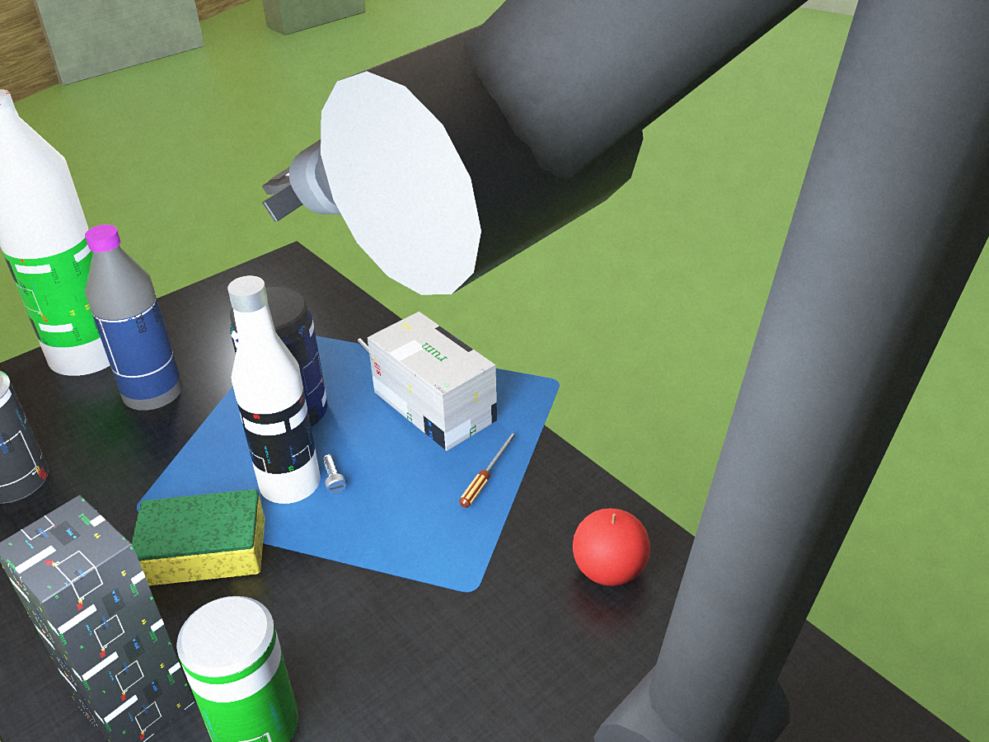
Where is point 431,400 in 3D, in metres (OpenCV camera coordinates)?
(-0.062, 0.029, 0.944)

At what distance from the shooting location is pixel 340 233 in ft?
8.39

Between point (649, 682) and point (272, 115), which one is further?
point (272, 115)

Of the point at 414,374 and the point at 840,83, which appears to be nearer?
the point at 840,83

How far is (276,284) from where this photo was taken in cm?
121.2

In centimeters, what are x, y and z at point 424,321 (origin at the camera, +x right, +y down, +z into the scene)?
(-7.4, -5.2, 101.2)

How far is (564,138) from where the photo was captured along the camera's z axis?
13.32 inches

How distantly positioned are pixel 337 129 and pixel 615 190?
119 mm

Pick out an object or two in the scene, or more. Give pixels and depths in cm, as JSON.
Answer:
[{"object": "bottle", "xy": [271, 400], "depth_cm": 83.7}, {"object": "screwdriver", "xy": [481, 478], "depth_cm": 92.2}]

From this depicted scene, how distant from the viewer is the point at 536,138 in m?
0.34

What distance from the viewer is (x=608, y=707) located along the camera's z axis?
74.4 cm

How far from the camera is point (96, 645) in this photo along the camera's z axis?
650mm

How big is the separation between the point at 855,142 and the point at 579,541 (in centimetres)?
54.4

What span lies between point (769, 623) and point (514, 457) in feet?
1.61

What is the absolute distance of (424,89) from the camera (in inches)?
12.95

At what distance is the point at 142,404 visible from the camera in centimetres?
102.4

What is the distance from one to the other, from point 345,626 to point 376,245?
0.50 m

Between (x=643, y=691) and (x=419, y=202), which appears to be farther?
(x=643, y=691)
